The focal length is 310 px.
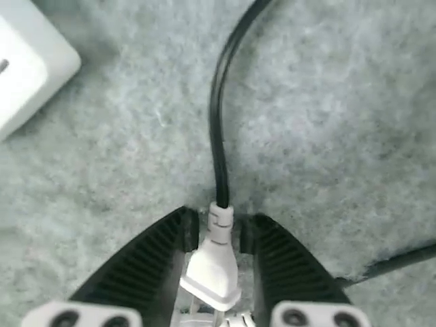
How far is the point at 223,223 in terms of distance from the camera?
11.8 cm

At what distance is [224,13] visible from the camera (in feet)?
0.33

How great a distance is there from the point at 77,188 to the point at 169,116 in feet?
0.17

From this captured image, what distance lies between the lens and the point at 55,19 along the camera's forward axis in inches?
4.08

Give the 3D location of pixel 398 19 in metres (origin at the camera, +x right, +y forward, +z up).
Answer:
(0.059, 0.100, 0.046)

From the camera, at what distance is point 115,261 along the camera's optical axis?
9.3cm

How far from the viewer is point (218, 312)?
14.8 cm

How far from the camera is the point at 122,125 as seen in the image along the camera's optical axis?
0.12 metres

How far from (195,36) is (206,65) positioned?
0.01m

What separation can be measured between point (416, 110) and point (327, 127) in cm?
3.1

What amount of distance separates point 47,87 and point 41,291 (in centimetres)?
11.0

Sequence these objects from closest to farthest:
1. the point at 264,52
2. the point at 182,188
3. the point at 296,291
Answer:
1. the point at 296,291
2. the point at 264,52
3. the point at 182,188

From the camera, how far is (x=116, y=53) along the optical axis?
0.11 meters

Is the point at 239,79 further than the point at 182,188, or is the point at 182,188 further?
the point at 182,188

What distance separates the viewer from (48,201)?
135 millimetres

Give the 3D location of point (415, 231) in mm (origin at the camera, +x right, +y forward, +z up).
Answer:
(88, 136, -32)

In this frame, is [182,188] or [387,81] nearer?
[387,81]

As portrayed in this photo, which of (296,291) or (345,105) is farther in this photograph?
(345,105)

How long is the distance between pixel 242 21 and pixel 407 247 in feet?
0.40

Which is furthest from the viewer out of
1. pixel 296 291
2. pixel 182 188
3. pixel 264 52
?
pixel 182 188

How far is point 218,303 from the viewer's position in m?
0.13

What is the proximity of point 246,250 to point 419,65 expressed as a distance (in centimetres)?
8.8

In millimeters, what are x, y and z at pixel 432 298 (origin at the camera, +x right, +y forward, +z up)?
(108, 151, -68)
